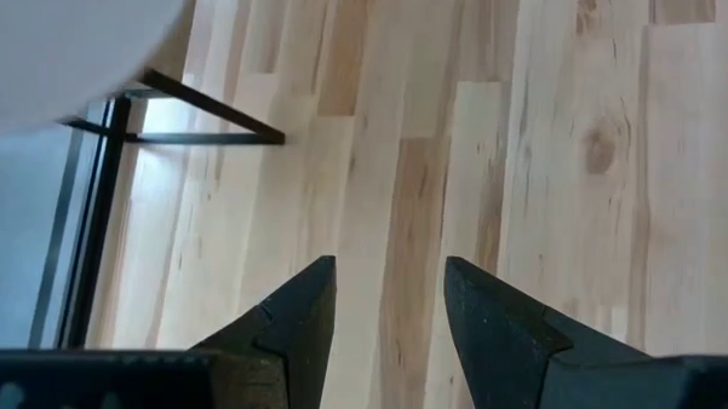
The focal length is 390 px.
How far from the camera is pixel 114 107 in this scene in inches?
16.90

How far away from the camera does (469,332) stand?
0.088 meters

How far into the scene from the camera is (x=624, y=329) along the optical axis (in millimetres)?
269

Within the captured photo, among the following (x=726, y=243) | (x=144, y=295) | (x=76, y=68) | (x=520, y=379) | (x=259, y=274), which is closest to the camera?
(x=520, y=379)

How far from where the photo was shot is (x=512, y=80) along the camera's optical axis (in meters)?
0.319

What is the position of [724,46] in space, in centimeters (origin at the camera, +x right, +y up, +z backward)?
(25.4, 11.1, -27.7)

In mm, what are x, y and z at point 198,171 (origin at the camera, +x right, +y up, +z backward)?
(-171, 34, -401)

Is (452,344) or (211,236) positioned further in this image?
(211,236)

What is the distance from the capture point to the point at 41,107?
0.147m

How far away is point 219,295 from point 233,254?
0.134ft

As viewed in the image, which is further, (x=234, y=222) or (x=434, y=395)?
(x=234, y=222)

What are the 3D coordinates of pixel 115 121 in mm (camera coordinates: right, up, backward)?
(-275, 92, -428)

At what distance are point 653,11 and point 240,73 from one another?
36.2 centimetres

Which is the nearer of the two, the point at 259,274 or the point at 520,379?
the point at 520,379

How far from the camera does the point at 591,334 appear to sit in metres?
0.065

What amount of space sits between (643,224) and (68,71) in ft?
1.124

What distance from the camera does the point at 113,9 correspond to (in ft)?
0.514

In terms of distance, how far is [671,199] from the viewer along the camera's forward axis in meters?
0.273

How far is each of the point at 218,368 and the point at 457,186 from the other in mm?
299

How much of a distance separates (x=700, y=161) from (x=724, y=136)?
0.89 inches

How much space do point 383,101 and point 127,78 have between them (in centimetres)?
23.1

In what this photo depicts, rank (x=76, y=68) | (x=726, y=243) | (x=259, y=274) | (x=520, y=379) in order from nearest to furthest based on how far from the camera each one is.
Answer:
(x=520, y=379) → (x=76, y=68) → (x=726, y=243) → (x=259, y=274)

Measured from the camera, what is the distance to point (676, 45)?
28.6cm
